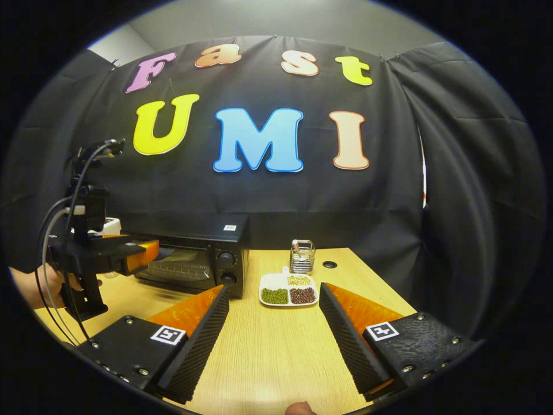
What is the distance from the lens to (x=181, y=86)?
23.48 inches

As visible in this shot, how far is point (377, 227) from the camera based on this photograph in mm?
722

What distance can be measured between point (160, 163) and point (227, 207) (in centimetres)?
35.9

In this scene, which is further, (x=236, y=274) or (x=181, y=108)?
(x=181, y=108)

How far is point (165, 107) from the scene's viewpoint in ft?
1.964

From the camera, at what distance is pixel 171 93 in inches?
23.46

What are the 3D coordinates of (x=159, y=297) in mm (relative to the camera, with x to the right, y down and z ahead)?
(-298, 261, 349)

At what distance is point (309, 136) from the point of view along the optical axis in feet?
2.175

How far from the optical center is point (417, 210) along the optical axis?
0.677 m

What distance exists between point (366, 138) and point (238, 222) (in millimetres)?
646

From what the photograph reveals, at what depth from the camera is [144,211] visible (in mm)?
654

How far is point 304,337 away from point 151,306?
0.358 metres

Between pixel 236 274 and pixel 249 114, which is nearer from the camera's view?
pixel 236 274

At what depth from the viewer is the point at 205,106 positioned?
2.026 ft

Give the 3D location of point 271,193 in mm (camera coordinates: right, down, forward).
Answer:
(-20, -56, 677)

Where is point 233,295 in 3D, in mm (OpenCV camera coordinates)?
(-109, 254, 409)

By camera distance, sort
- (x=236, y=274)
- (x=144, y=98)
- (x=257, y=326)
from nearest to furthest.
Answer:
(x=257, y=326) → (x=236, y=274) → (x=144, y=98)

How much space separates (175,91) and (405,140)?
110.1cm

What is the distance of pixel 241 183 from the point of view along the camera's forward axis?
66.4 cm

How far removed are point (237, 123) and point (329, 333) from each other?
2.578 feet

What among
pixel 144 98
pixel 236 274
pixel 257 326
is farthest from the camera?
pixel 144 98

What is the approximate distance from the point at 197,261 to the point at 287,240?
39.8 cm
